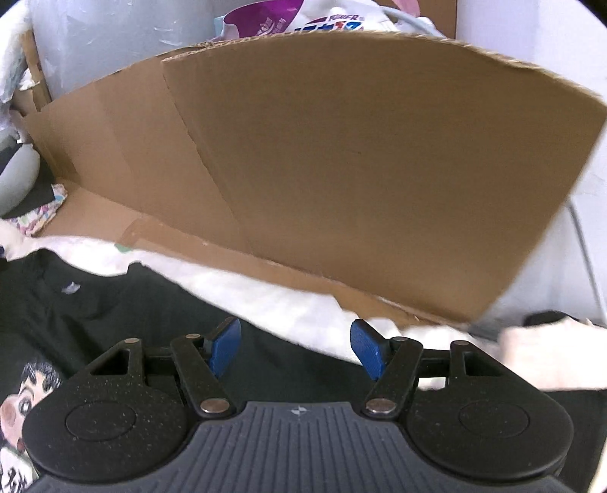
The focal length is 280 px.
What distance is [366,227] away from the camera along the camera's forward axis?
0.19 metres

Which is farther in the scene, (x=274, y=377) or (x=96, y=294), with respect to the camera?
(x=96, y=294)

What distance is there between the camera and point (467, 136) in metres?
0.10

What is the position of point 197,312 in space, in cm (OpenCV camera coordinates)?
(-9.4, 5.0, 24.0)

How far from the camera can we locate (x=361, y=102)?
0.378 ft

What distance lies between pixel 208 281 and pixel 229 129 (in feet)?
0.49

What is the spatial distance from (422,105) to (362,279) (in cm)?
16.1

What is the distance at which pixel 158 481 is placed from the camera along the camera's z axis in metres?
0.03

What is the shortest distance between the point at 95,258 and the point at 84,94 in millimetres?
227

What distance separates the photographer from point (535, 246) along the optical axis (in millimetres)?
119

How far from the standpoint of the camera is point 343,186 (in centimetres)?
16.8

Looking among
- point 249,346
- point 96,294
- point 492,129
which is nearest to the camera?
point 492,129

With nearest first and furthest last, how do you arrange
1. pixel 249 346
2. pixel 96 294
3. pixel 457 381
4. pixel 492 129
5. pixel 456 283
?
1. pixel 457 381
2. pixel 492 129
3. pixel 456 283
4. pixel 249 346
5. pixel 96 294

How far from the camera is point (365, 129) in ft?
0.42

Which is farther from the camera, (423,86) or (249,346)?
(249,346)

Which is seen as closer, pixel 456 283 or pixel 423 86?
pixel 423 86

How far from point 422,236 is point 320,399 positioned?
5.02 inches

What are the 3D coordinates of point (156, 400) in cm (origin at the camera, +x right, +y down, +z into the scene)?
(-3.4, 3.3, 5.3)

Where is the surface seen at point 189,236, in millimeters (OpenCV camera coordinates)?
(-138, -25, 327)

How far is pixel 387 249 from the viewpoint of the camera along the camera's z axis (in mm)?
193

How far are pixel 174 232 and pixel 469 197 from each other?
1.062 feet

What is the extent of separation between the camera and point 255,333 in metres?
0.22

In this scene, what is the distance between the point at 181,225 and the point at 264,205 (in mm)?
152
